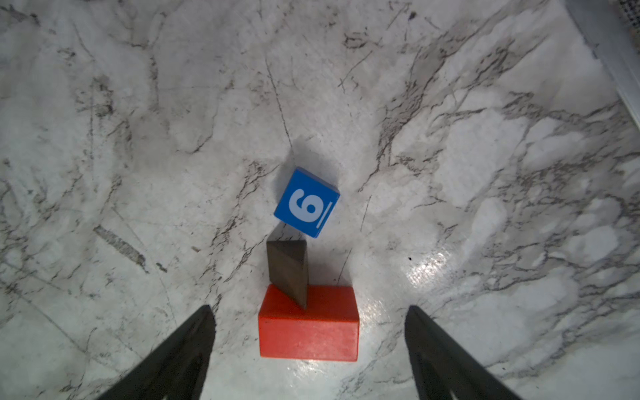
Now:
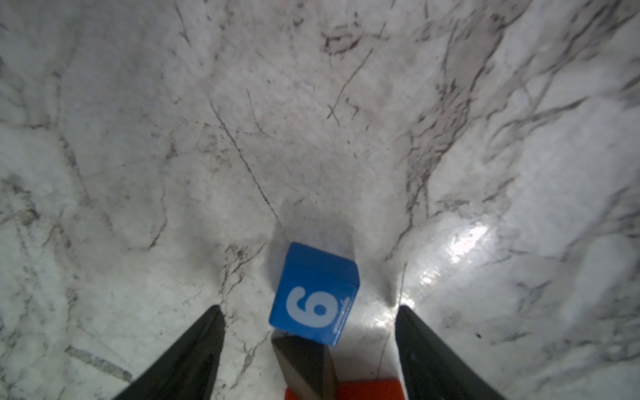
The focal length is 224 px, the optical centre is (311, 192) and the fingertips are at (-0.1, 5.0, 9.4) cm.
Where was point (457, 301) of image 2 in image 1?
[399, 230]
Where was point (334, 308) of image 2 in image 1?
[320, 208]
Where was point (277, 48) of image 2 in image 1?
[316, 36]
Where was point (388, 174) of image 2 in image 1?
[369, 131]
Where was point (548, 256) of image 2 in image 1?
[457, 206]
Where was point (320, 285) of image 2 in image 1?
[314, 190]
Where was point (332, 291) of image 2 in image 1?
[321, 196]
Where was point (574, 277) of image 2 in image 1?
[471, 223]
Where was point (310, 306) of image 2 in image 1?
[305, 205]
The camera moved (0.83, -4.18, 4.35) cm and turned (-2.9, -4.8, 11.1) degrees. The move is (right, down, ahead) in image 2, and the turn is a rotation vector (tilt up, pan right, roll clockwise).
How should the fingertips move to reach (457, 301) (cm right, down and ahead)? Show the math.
Match in image 1: (399, 230)
Lens distortion: small
Without the rotation = (399, 230) rotated by (2.9, 4.8, -11.1) degrees = (426, 200)
Disparity in y = 200 - 301 = -101 px
Pixels from centre = 200 - 192 = 8 px
Depth = (focal length * move down - pixels from centre * move ahead) / disparity = (224 * (-4.18) - 8 * 4.35) / (-101) = (-936.32 - 34.8) / (-101) = -971.12 / (-101) = 9.6 cm
Right of the camera ~ 6.3 cm
Down from the camera ~ 4.4 cm
Offset = (right, down, depth) - fingertips = (6.3, 4.4, 9.6) - (-0.1, 5.0, 9.4) = (6.4, -0.6, 0.2) cm
Between the fingers? no
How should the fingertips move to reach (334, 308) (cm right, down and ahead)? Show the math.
Match in image 1: (320, 208)
Lens distortion: small
Without the rotation = (320, 208) rotated by (2.9, 4.8, -11.1) degrees = (341, 193)
Disparity in y = 193 - 308 = -115 px
Pixels from centre = 193 - 192 = 1 px
Depth = (focal length * move down - pixels from centre * move ahead) / disparity = (224 * (-4.18) - 1 * 4.35) / (-115) = (-936.32 - 4.35) / (-115) = -940.67 / (-115) = 8.2 cm
Right of the camera ~ 0.8 cm
Down from the camera ~ 4.0 cm
Offset = (right, down, depth) - fingertips = (0.8, 4.0, 8.2) - (-0.1, 5.0, 9.4) = (0.9, -1.0, -1.2) cm
Between the fingers? maybe
